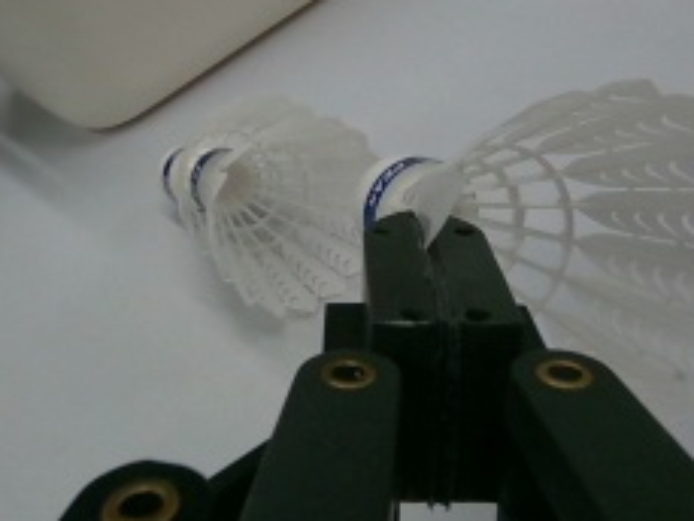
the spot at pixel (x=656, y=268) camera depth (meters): 0.123
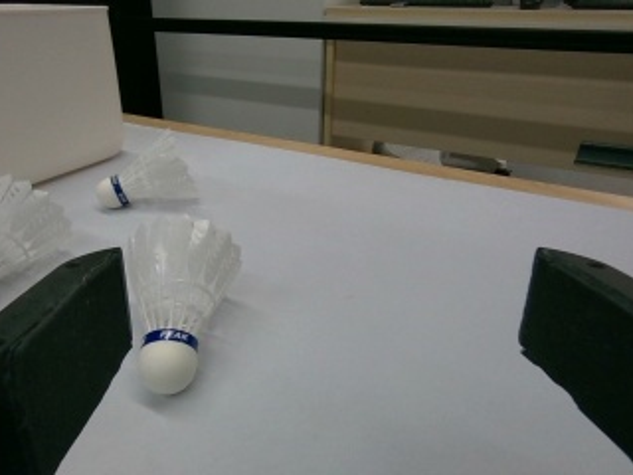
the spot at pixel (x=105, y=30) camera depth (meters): 0.396
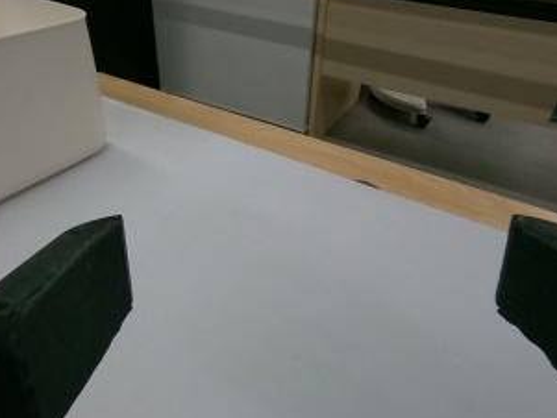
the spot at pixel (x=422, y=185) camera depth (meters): 0.472
